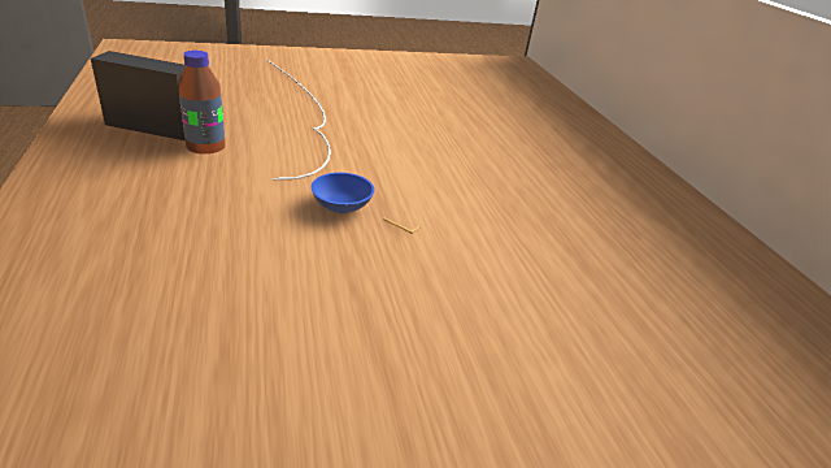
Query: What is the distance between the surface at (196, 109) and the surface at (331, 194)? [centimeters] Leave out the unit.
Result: 22
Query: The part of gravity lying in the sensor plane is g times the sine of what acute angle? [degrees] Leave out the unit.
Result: 56
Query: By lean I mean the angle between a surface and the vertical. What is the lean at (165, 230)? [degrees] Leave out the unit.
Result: 90
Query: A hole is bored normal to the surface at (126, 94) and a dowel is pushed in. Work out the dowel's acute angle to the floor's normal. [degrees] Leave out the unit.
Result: 90
